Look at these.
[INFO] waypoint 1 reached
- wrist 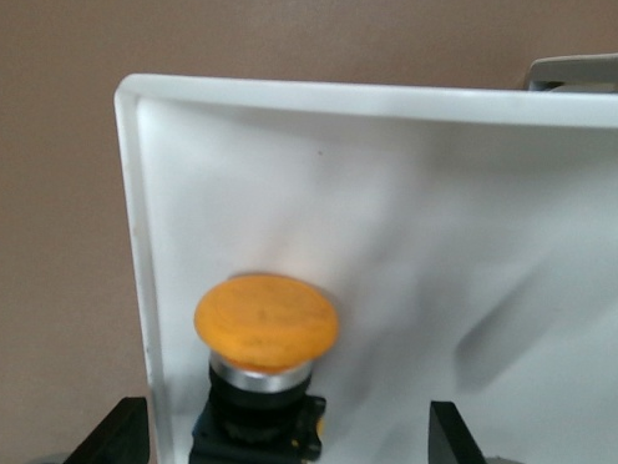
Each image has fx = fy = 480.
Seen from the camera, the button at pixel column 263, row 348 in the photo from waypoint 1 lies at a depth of 13.5 cm.
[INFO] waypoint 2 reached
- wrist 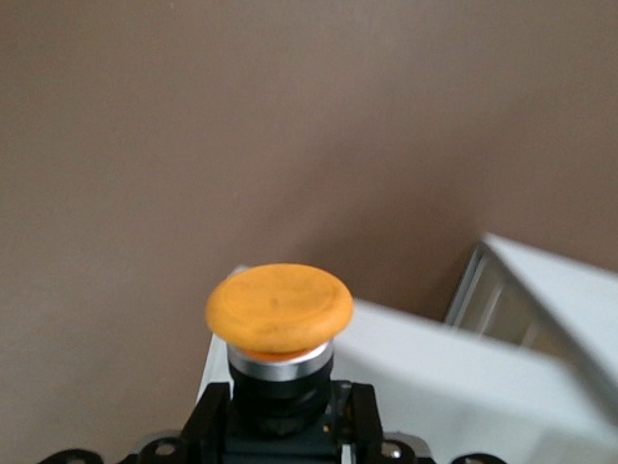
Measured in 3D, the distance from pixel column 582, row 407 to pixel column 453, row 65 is 29.0 cm.
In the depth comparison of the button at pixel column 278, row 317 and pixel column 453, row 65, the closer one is the button at pixel column 278, row 317.
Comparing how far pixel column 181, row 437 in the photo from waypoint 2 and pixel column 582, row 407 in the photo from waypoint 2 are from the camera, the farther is pixel column 582, row 407 in the photo from waypoint 2.
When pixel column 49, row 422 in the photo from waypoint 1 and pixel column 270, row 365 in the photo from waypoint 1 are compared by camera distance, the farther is pixel column 49, row 422 in the photo from waypoint 1.
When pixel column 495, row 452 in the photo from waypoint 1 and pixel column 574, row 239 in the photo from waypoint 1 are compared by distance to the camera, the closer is pixel column 574, row 239 in the photo from waypoint 1.
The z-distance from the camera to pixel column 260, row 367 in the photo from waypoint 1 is 13.9 cm.
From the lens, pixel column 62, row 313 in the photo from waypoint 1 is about 41.1 cm away.
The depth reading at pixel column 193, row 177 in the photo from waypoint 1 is 14.7 cm.
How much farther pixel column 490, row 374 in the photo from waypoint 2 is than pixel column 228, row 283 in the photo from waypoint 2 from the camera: 7.6 cm.
